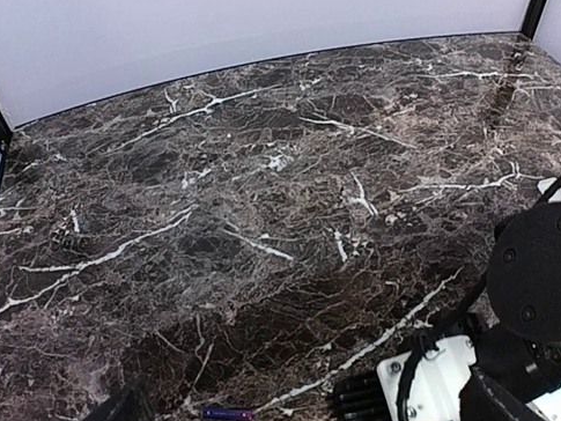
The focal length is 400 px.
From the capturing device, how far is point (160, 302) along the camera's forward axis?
385mm

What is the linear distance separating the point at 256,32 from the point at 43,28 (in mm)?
357

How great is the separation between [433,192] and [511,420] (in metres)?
0.429

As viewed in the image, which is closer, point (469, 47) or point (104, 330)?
point (104, 330)

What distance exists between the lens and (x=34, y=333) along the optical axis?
1.173 feet

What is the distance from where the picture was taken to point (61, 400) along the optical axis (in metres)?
0.316

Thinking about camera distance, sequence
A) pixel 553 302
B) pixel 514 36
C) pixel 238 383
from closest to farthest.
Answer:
pixel 553 302
pixel 238 383
pixel 514 36

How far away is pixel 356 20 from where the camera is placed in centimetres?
67.3

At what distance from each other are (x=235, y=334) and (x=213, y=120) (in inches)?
12.46

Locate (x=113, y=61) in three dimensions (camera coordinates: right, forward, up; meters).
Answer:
(-0.278, 0.586, 0.242)

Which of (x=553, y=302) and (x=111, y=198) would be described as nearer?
(x=553, y=302)

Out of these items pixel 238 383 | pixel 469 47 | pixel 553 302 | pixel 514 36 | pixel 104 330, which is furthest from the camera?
pixel 514 36

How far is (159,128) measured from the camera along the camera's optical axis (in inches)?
21.59

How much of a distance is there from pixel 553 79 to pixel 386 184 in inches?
20.30

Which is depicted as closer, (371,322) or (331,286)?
(371,322)

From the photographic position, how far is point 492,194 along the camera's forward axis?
0.461 metres

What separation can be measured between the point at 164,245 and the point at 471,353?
1.081 ft

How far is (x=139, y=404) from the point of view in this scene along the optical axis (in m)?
0.089

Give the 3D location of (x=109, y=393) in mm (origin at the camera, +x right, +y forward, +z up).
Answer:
(-162, 324, -173)

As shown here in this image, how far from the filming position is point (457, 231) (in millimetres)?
429

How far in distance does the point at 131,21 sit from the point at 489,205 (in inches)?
23.00

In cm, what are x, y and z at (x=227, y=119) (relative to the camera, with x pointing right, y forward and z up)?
(-7.7, 55.5, 12.9)

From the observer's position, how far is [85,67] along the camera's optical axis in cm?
57.2
